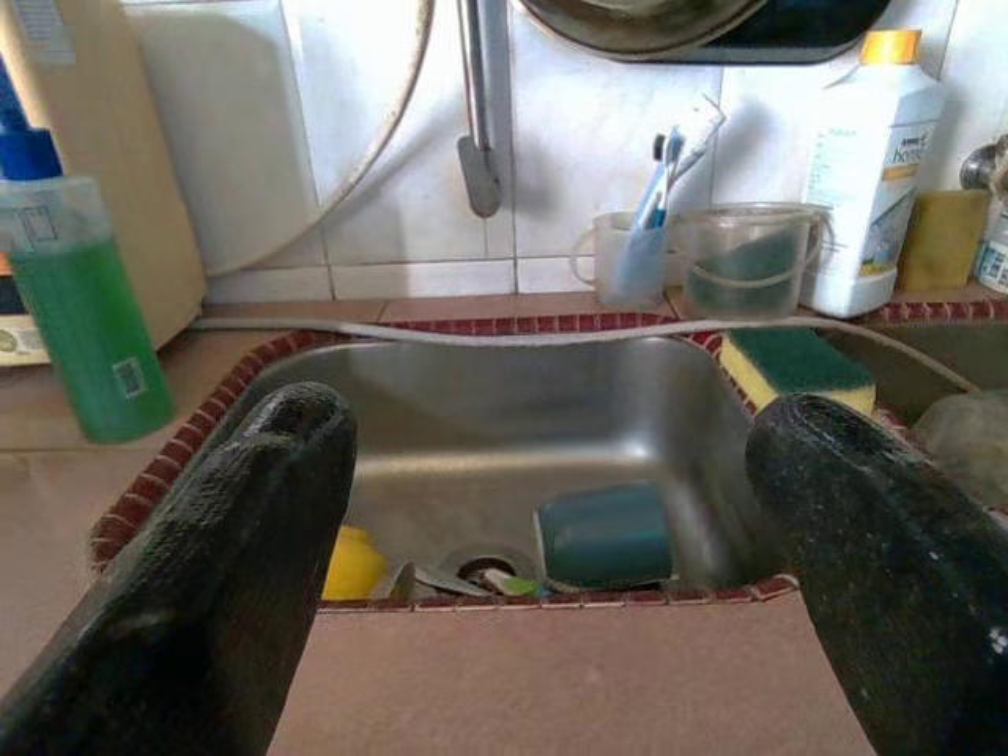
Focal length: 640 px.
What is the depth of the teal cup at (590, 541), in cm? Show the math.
Actual size ≈ 9.4 cm
Opposite edges: (539, 549), (667, 531)
Size in pixels = √((667 - 539)² + (549 - 531)²) = 129 px
Distance from the camera = focal length · actual size / size in pixels = 640 · 9.4 / 129 = 46.6 cm
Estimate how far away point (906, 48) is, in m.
0.48
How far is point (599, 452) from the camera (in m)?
0.62
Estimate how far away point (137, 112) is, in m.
0.50
